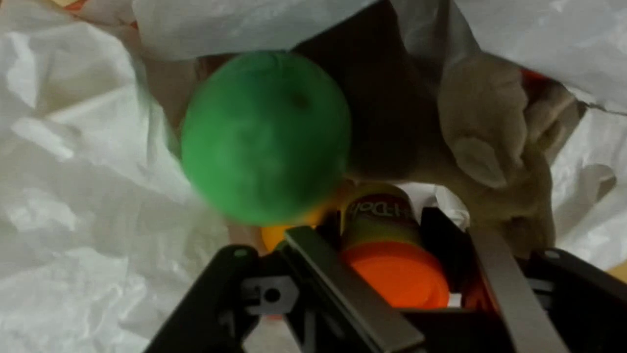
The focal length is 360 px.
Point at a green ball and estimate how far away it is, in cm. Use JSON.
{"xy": [266, 133], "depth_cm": 14.6}
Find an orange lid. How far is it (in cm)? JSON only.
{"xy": [399, 268], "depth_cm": 11.9}
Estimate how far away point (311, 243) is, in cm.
11.7
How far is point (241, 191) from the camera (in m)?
0.153
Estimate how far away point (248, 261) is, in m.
0.112
